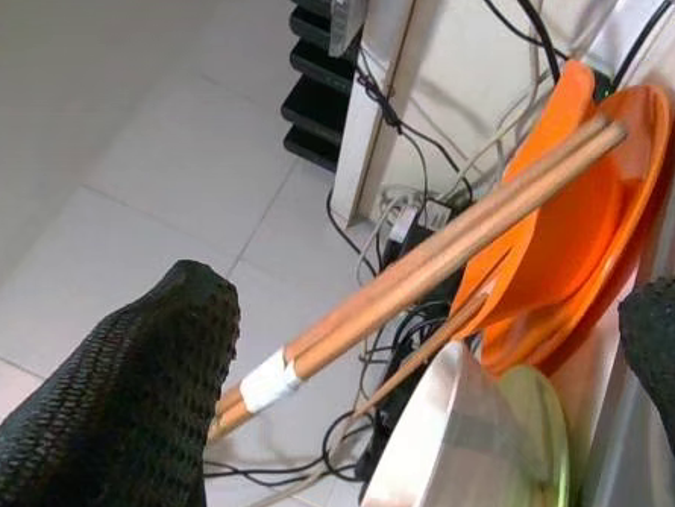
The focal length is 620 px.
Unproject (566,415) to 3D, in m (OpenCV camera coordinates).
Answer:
(0.117, 0.082, 0.301)

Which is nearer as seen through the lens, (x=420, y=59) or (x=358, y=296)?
(x=358, y=296)

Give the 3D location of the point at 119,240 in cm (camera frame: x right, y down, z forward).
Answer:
(-33.8, -2.1, 98.6)

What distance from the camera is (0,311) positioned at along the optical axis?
3.116ft

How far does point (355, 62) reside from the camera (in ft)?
2.140

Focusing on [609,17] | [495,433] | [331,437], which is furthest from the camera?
[331,437]

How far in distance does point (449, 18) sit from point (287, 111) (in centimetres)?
35.1

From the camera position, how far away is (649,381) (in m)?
0.086

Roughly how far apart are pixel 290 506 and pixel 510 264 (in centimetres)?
64.8

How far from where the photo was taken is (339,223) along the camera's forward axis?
0.988 metres

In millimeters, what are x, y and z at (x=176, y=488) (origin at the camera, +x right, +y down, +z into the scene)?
(-19, 28, 74)

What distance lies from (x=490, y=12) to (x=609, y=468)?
433 mm

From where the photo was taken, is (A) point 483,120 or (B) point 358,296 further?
(A) point 483,120

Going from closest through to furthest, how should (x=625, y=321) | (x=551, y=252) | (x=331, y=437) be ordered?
(x=625, y=321)
(x=551, y=252)
(x=331, y=437)

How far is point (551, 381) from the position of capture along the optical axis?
344 mm

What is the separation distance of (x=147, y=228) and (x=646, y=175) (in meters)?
0.829

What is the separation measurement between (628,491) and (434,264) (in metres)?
0.119

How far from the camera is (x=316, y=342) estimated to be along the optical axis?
0.615 feet

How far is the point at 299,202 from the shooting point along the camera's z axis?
101.5 centimetres

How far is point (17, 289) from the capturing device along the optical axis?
3.152 feet

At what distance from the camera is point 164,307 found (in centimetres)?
8.5

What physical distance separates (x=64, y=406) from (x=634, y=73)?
20.04 inches
